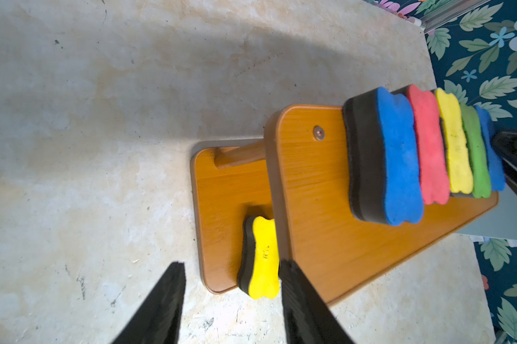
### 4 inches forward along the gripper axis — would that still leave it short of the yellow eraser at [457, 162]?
Nope

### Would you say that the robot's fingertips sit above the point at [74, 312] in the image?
Yep

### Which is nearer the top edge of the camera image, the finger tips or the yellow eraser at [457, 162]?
The yellow eraser at [457, 162]

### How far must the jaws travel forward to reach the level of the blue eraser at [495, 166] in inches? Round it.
4 inches

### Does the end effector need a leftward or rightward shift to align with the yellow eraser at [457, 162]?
Right

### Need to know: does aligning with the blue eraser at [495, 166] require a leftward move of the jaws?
Nope

